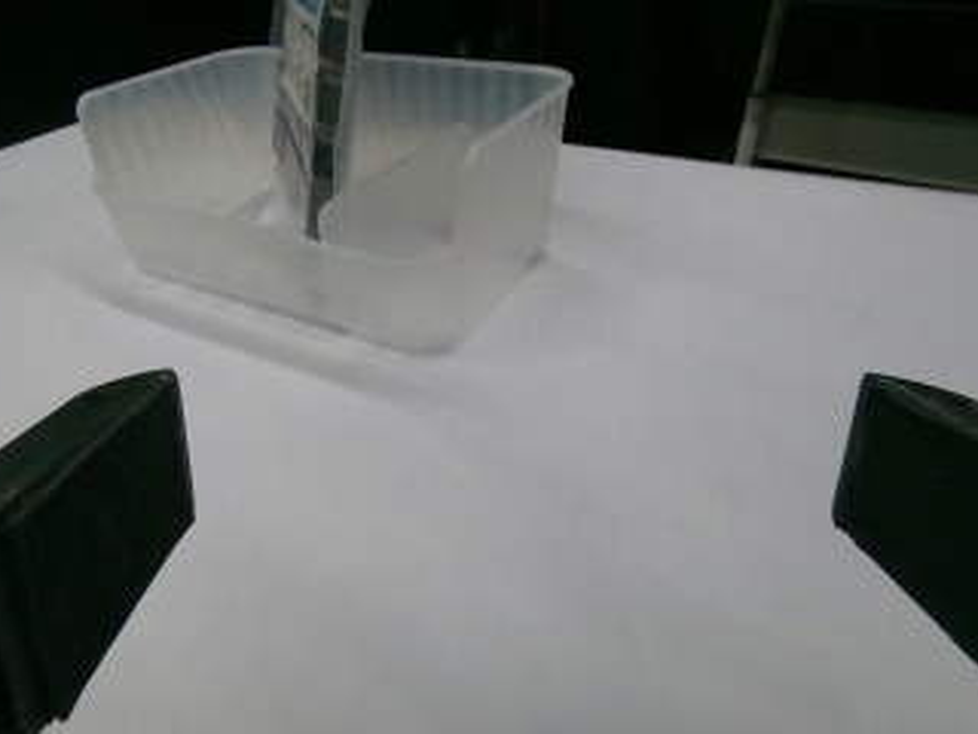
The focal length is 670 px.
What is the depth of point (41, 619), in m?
0.06
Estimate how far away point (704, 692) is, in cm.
17.2
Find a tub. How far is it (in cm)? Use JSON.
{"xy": [328, 258], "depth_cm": 28.1}
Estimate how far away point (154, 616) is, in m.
0.20
